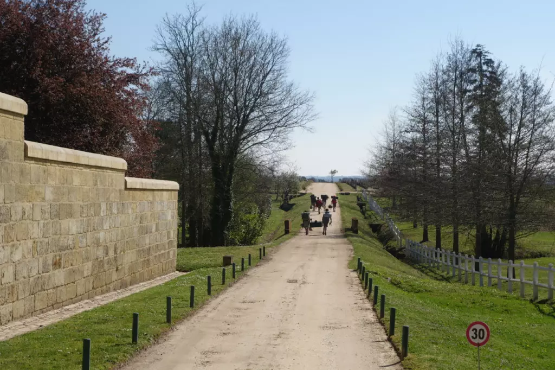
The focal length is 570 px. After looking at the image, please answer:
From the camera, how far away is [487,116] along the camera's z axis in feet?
88.7

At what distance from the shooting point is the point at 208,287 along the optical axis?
16172 millimetres

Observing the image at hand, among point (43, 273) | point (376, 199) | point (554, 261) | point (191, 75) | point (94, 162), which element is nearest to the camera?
point (43, 273)

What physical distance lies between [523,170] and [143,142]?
1596 cm

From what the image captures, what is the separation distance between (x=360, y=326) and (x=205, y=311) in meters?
3.83

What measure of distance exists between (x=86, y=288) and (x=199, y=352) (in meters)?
5.91

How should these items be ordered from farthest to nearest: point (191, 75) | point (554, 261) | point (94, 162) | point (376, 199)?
point (376, 199), point (191, 75), point (554, 261), point (94, 162)

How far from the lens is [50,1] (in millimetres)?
19672

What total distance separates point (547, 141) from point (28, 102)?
1999 centimetres

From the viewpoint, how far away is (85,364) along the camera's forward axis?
8125 millimetres

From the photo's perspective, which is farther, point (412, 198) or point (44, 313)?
point (412, 198)

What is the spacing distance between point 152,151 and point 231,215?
1248cm

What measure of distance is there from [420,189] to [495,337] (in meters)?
21.3

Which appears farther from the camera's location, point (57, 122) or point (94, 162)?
point (57, 122)

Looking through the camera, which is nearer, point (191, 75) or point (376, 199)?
point (191, 75)

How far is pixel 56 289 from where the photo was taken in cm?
1334

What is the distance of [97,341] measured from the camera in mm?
10266

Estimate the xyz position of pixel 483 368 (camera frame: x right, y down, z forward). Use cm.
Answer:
(341, 303, 948)

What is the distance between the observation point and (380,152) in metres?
54.6

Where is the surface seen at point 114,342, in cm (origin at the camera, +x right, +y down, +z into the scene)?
(-291, 281, 1025)

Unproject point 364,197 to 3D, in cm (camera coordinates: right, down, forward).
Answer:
(1141, 160, 7519)

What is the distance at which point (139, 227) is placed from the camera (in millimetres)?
18531

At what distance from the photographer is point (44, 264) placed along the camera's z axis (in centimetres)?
1281
